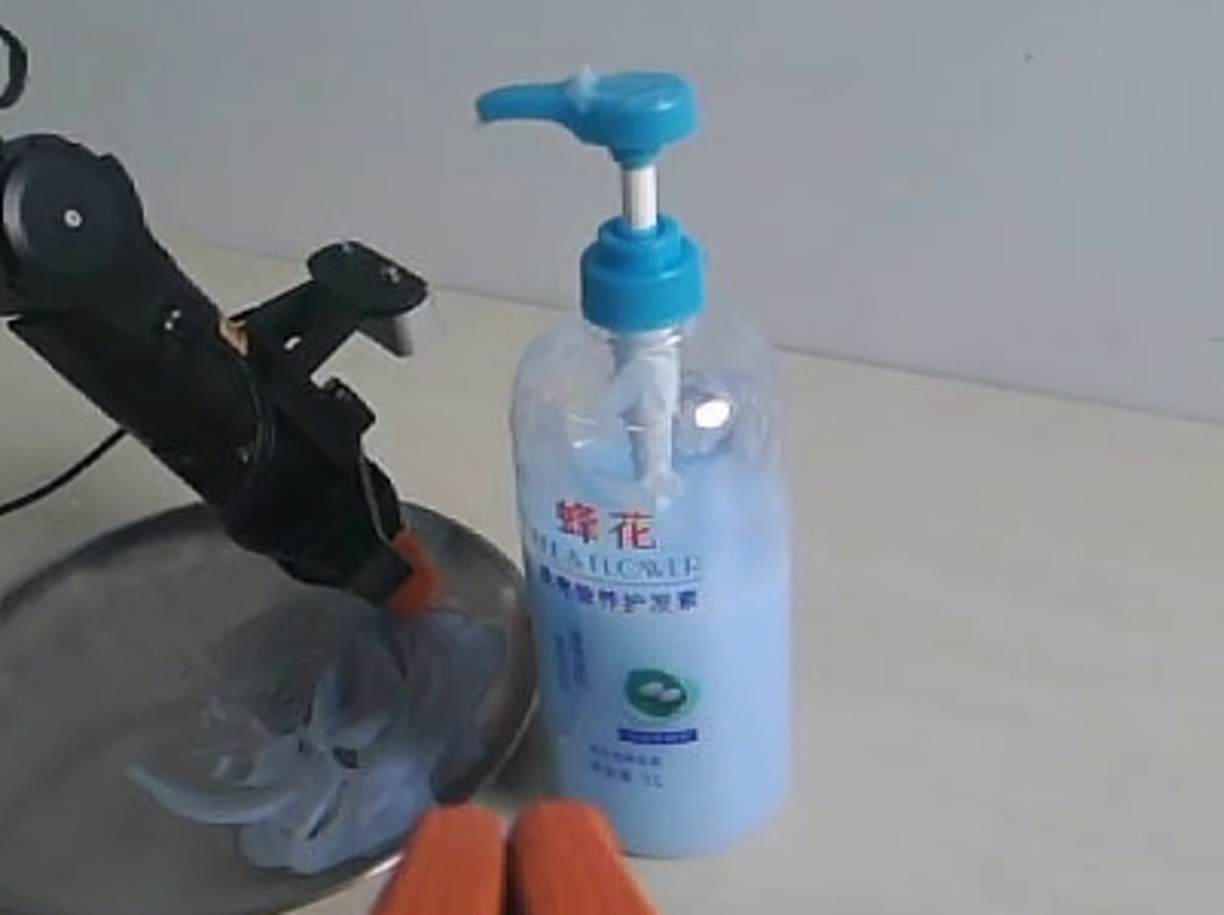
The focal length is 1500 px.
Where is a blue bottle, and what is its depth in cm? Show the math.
Location: (645, 404)
Opposite edges: (518, 477), (779, 449)
Apparent span = √((779 − 518)² + (477 − 449)²) = 262 px
Physical span ≈ 8.0 cm
Distance = focal length × physical span ÷ apparent span = 1500 × 8.0 ÷ 262 = 45.8 cm
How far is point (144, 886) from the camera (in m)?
0.540
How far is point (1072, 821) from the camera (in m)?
0.518
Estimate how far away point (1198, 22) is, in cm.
61.0
